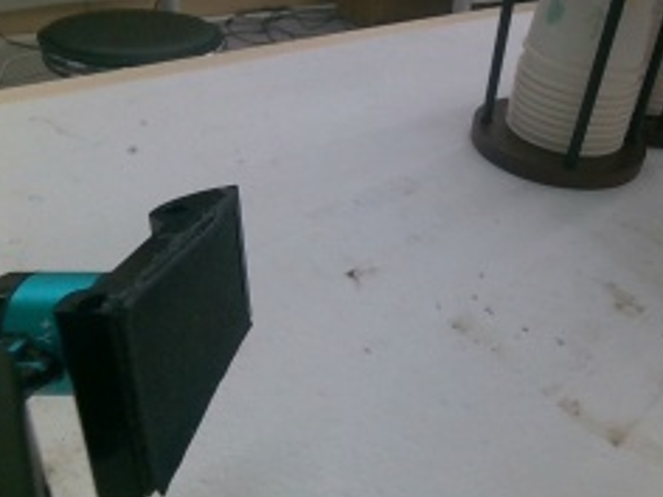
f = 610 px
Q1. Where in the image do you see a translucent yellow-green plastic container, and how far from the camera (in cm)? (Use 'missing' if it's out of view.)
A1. missing

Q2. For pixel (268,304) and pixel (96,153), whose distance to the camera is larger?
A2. Pixel (96,153)

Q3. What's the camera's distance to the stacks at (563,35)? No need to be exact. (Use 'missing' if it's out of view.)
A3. Roughly 30 centimeters

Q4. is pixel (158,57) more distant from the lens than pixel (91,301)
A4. Yep

